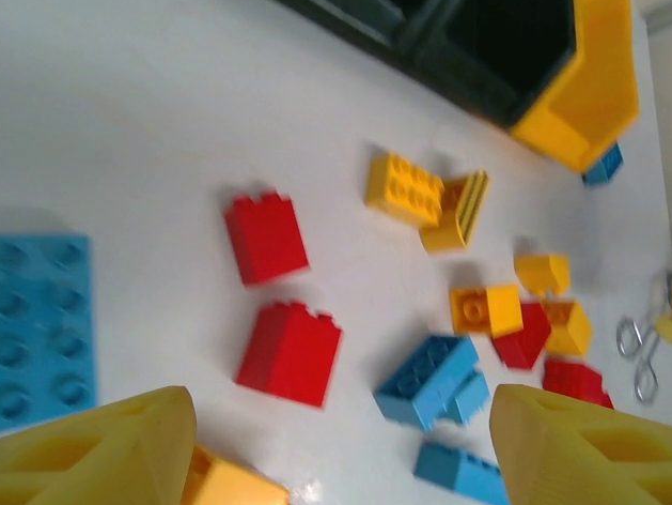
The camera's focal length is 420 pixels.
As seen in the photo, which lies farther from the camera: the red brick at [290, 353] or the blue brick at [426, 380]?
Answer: blue brick
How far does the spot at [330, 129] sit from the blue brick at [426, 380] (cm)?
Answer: 15.8
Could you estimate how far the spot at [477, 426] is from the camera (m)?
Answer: 0.303
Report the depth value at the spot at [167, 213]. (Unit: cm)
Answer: 18.9
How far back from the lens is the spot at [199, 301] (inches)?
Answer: 7.6
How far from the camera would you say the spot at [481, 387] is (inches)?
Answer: 10.3
